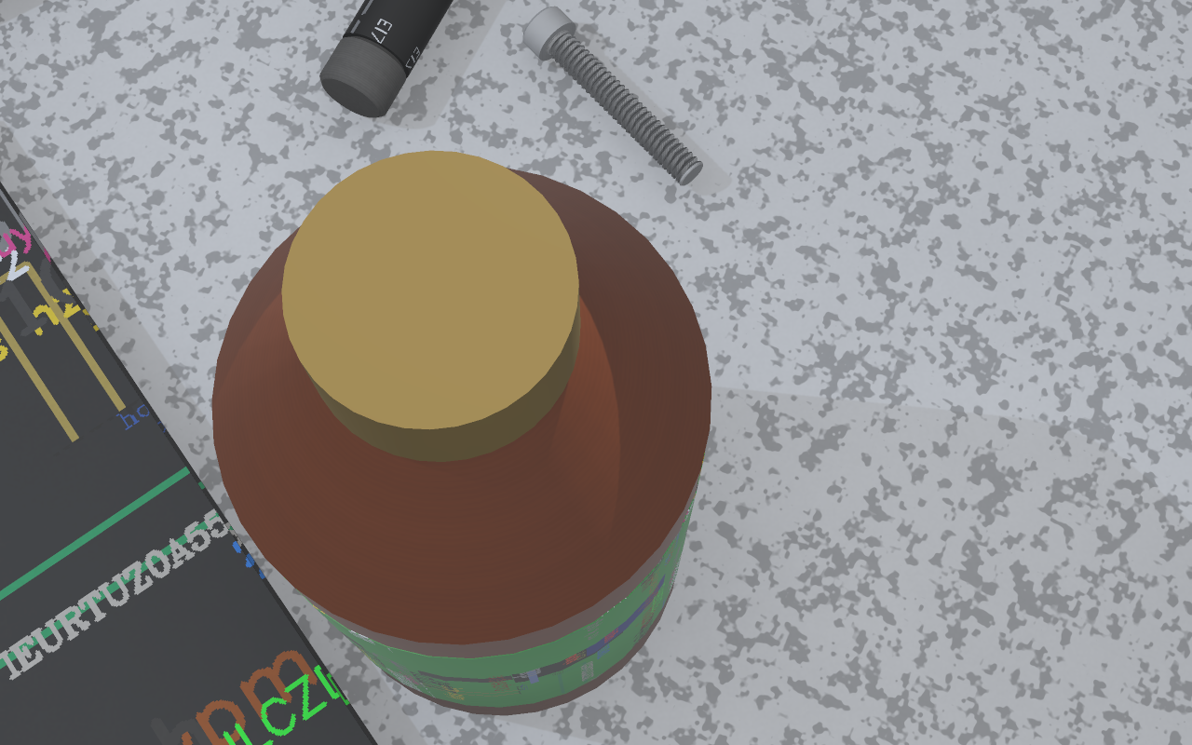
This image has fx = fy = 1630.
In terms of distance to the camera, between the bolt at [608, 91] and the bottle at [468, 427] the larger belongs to the bolt.
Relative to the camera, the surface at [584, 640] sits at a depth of 8.5 in.
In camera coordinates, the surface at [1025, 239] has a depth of 11.8 in.
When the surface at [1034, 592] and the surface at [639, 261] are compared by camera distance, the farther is the surface at [1034, 592].
